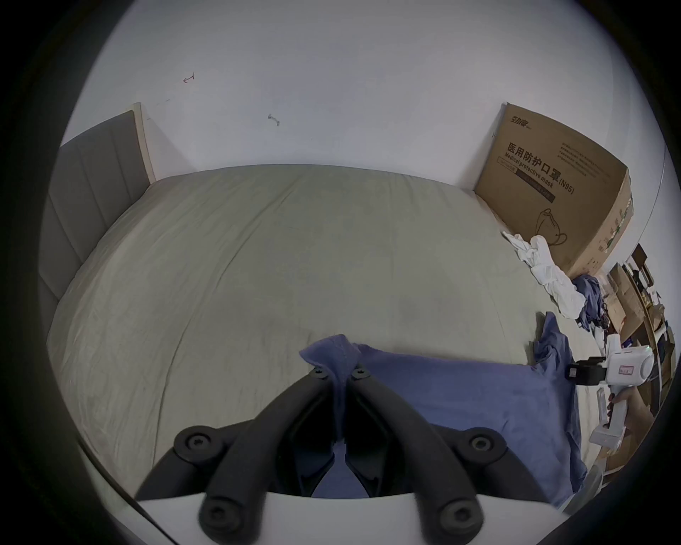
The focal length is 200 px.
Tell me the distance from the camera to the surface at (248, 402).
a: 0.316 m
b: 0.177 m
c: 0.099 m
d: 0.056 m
b
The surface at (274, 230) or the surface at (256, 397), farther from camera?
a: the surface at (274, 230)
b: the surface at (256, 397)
a
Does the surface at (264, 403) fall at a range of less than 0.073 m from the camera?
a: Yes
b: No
b
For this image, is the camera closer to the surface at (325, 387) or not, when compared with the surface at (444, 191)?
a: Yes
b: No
a
